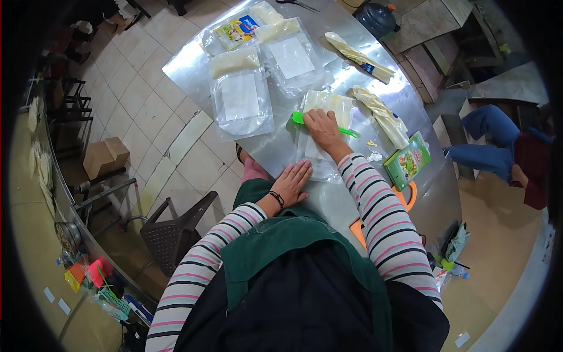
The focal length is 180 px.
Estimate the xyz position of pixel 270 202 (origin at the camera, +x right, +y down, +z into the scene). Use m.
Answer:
(-0.035, 0.047, 0.442)

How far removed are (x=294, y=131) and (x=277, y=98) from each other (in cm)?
10.1

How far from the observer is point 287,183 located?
479 mm

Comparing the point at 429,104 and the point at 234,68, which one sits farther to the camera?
the point at 429,104

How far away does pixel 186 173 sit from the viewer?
115.0cm

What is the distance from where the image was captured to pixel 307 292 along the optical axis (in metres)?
0.176

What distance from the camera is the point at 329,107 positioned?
1.466 ft

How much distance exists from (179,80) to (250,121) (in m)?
0.258

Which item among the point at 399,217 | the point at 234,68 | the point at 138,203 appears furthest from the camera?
the point at 138,203

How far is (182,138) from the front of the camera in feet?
3.526

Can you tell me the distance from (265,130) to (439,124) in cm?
134.6

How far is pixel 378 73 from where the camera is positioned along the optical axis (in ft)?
1.430

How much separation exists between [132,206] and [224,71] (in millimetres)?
1460

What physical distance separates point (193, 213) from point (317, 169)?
822 millimetres

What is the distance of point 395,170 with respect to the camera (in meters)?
0.508

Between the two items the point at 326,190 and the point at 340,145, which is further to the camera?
the point at 326,190

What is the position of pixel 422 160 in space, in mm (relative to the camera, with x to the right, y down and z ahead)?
(490, -83, 502)

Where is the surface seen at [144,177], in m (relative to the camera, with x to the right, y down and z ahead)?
(-1.099, -0.047, 1.091)

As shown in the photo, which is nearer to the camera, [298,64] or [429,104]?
[298,64]

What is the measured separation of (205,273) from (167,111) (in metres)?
1.230

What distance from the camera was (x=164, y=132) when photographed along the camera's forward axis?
1031mm

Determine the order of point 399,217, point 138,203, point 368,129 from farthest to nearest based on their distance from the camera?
point 138,203
point 368,129
point 399,217

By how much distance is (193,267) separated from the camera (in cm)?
22.6
